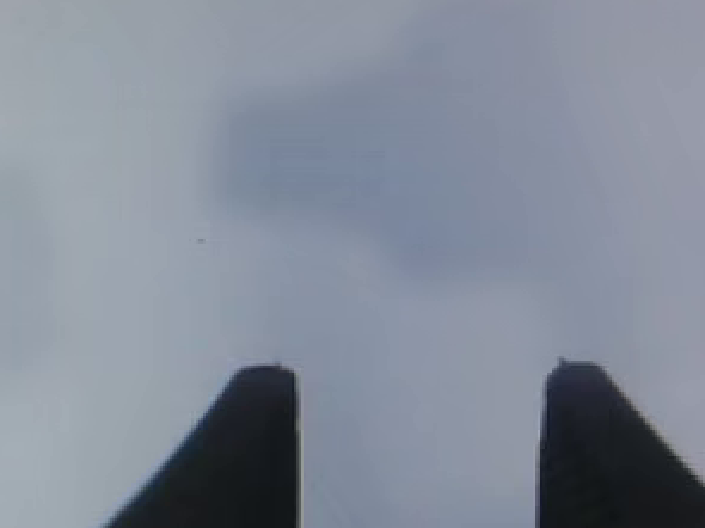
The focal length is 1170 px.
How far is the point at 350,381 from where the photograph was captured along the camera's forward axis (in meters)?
0.25

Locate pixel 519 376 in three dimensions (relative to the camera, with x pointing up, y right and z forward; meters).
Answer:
(-0.024, 0.036, 0.255)

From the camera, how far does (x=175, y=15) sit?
0.809ft

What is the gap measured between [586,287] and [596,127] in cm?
3.6

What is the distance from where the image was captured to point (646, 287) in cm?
26.0

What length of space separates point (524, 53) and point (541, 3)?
0.040 ft

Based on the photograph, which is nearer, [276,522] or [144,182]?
[276,522]

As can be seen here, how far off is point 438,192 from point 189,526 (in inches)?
6.70

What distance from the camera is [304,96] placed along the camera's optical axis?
0.25 meters

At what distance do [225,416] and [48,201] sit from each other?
0.15 metres

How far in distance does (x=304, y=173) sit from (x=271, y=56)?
2.6 cm

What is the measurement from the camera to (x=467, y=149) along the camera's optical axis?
0.26 m

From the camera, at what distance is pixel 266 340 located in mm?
248

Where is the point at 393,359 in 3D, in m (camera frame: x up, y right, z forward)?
(-0.020, 0.009, 0.251)

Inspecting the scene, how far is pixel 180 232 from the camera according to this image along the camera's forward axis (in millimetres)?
246

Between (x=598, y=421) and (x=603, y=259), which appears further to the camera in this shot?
(x=603, y=259)

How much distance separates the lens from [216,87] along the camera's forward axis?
0.25 meters

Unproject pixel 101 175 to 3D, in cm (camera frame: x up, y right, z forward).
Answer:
(1.8, -5.2, 24.4)

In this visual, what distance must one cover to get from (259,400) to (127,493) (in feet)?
0.47

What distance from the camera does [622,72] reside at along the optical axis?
26.0 centimetres
